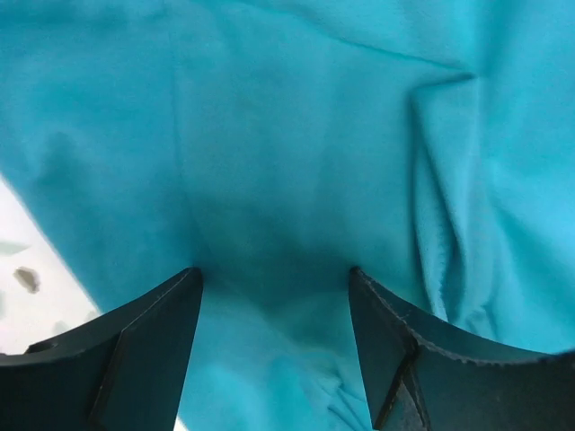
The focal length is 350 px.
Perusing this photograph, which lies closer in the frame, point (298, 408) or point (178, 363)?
point (178, 363)

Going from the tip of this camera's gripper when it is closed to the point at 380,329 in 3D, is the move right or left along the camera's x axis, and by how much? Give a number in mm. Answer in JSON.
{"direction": "right", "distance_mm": 32}

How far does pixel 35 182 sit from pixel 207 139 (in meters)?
0.067

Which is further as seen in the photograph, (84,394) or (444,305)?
(444,305)

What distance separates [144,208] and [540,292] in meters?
0.166

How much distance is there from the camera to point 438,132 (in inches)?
4.73

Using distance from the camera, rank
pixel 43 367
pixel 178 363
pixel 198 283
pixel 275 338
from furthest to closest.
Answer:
1. pixel 275 338
2. pixel 198 283
3. pixel 178 363
4. pixel 43 367

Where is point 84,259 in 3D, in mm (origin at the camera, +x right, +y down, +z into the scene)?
(-86, 17, 143)

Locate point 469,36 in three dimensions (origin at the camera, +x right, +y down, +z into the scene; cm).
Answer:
(5.7, -5.9, 11.1)

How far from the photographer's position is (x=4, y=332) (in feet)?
0.510

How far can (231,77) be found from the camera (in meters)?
0.119

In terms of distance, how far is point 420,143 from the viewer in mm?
125

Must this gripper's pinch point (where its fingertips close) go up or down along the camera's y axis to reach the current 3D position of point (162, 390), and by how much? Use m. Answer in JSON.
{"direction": "down", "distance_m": 0.025}

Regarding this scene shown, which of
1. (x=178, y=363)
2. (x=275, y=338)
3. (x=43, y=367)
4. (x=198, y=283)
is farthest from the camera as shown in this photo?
(x=275, y=338)

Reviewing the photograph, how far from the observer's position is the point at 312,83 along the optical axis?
11.8 cm

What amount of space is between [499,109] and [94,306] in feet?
0.588

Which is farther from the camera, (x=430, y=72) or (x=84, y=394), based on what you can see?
(x=430, y=72)

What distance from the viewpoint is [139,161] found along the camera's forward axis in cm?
12.9

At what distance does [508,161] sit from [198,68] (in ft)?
0.378

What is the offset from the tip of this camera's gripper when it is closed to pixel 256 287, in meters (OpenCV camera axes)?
(-0.007, 0.005, 0.001)

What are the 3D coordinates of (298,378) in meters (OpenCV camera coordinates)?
(0.003, 0.078, 0.169)

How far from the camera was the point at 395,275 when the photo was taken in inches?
5.69

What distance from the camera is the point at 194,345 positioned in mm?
160

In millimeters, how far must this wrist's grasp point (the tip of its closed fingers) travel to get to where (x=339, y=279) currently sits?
27

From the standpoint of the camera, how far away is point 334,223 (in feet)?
0.447

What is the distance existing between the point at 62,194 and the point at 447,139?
143mm

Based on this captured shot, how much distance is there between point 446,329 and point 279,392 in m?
0.115
